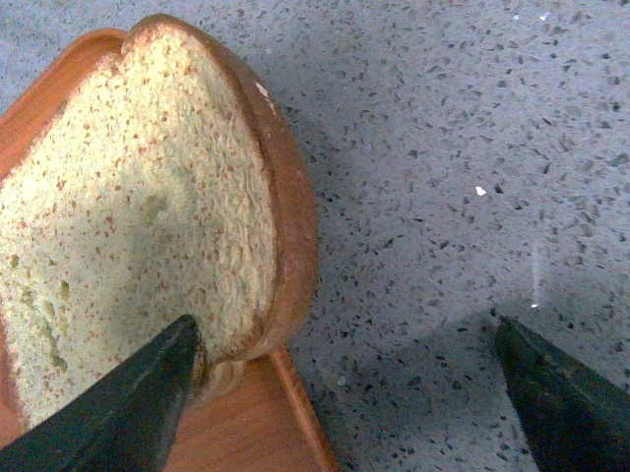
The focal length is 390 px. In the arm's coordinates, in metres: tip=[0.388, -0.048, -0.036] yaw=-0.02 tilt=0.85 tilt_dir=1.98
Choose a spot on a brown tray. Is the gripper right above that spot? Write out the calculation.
Brown tray: pixel (261, 428)
Going straight down, the gripper lands at: (366, 329)
Gap right in the image ≈ -0.035 m
Gap up in the image ≈ -0.031 m
Image right, in the arm's axes = (cos(yaw), sin(yaw)) = (cos(-0.02), sin(-0.02)) = (1.000, -0.020)
Image up, in the arm's axes = (-sin(yaw), cos(yaw)) = (0.020, 1.000)
Move = gap right * image right + gap up * image up = -0.035 * (1.000, -0.020) + (-0.031) * (0.020, 1.000) = (-0.036, -0.030) m
New position = tip + move = (0.388, -0.048) + (-0.036, -0.030) = (0.352, -0.078) m
Length of the move = sqrt((-0.036)^2 + (-0.030)^2) = 0.047 m
Lined up (within 0.02 m)? 0.047 >= 0.02, so no
